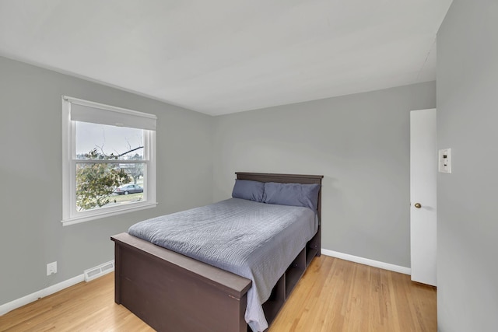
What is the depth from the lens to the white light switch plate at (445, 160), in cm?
127.6
